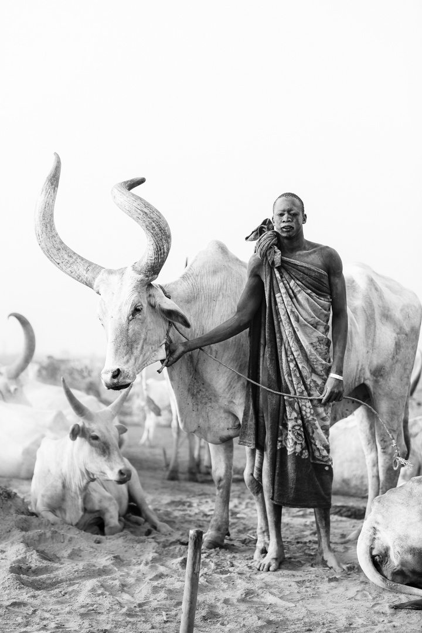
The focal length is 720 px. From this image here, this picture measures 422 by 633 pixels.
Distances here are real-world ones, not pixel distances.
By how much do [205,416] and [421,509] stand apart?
64.9 inches

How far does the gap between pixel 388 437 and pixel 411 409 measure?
240 inches

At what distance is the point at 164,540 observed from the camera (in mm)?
5141

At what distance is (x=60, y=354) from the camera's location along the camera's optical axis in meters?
14.3

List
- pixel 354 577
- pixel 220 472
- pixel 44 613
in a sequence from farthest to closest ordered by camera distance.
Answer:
pixel 220 472
pixel 354 577
pixel 44 613

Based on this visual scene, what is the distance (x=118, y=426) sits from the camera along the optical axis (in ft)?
18.8

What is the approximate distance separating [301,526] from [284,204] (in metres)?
2.80

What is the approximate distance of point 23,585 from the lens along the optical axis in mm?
3842

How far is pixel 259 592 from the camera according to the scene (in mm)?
3842

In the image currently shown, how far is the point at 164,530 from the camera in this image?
18.1 ft

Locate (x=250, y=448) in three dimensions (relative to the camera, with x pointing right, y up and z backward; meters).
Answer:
(0.25, -0.85, -4.61)

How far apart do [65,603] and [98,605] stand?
0.17 m

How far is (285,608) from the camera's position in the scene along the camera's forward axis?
359cm

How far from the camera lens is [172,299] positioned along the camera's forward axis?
4699mm

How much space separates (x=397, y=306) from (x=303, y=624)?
8.76 ft

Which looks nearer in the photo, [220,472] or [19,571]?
[19,571]

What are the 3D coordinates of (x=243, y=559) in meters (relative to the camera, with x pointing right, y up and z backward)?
(0.21, -1.55, -4.59)

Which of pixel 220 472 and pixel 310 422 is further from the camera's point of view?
pixel 220 472

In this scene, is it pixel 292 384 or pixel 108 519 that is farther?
pixel 108 519

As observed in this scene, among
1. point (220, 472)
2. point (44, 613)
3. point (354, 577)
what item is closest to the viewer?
point (44, 613)

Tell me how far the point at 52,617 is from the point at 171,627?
578 mm

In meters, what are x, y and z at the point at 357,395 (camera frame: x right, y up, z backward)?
(1.05, -0.57, -5.16)

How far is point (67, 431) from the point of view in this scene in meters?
6.77
